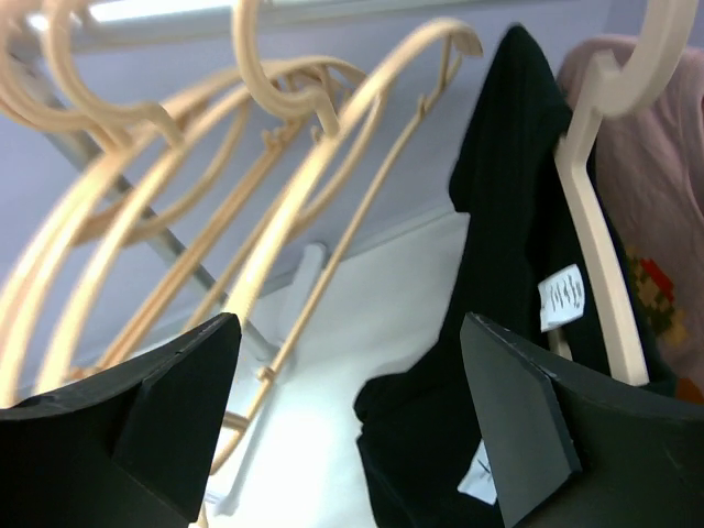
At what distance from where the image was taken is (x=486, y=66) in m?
0.513

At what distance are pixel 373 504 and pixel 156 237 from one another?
1.060ft

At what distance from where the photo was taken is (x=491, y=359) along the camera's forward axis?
116mm

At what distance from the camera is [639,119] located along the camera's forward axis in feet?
0.971

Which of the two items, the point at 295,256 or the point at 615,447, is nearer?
the point at 615,447

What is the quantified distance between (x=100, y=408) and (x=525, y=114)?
11.28 inches

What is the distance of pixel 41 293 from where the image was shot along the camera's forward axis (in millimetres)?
220

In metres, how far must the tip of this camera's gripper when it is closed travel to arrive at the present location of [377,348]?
0.438

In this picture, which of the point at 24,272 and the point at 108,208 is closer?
the point at 24,272

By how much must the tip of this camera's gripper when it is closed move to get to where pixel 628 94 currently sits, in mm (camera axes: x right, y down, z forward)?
(99, -80, 3)

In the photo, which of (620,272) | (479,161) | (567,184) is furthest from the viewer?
(479,161)

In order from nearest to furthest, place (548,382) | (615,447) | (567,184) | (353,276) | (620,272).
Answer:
1. (615,447)
2. (548,382)
3. (620,272)
4. (567,184)
5. (353,276)

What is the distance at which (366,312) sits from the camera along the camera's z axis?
1.990ft

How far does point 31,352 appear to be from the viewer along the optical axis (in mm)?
618

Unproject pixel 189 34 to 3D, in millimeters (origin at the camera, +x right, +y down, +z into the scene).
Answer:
(-69, -98, 186)

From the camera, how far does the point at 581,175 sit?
0.206 meters

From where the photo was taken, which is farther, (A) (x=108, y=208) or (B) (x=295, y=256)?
(B) (x=295, y=256)

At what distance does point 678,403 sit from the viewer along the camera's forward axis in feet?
0.223

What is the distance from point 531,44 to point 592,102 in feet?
0.466

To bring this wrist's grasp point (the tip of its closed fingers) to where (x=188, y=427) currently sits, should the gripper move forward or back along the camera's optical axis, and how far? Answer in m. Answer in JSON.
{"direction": "back", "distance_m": 0.043}

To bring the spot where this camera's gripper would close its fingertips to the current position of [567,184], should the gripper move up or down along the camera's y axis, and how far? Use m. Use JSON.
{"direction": "up", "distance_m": 0.060}

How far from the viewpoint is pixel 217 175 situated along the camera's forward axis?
284mm

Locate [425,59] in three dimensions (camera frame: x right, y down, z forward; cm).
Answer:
(8.6, -22.7, 48.3)

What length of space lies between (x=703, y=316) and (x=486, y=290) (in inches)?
5.72

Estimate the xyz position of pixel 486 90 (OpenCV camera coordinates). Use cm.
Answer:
(12.6, -15.6, 39.2)

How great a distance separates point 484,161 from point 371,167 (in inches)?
8.73

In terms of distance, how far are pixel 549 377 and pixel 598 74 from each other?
14.3cm
